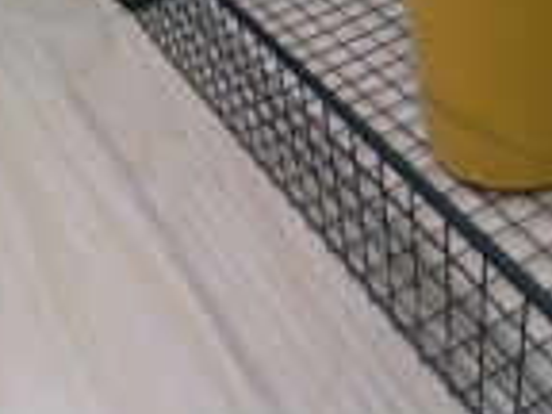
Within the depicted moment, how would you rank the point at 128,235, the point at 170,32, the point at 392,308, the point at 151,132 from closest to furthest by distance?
the point at 392,308
the point at 128,235
the point at 151,132
the point at 170,32

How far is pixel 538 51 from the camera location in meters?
0.230

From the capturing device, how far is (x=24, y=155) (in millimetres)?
338

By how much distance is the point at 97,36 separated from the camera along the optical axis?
0.395 m

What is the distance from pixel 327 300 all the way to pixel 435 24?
0.292 feet

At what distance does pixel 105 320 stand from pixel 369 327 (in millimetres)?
86

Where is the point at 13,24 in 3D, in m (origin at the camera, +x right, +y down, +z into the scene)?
(-0.131, -0.091, 0.416)

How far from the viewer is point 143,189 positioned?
0.311 m

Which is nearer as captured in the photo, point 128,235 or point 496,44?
point 496,44

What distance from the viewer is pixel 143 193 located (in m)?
0.310

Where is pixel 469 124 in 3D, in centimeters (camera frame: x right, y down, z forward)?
(6.0, -2.5, 26.0)

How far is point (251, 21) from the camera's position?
0.232m

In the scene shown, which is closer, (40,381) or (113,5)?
(40,381)

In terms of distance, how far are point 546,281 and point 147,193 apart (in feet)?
0.473

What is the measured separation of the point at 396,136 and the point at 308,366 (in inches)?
4.15

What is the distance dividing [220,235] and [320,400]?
77 millimetres

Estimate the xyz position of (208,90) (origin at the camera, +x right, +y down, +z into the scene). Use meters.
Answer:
(-0.028, -0.049, 0.351)

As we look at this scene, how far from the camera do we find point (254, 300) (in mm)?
265

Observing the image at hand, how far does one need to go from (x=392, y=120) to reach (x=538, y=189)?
0.064 m

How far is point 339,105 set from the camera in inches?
7.84

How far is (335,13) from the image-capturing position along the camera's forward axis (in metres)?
0.378

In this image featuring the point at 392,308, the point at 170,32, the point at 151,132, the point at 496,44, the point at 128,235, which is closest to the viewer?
the point at 496,44
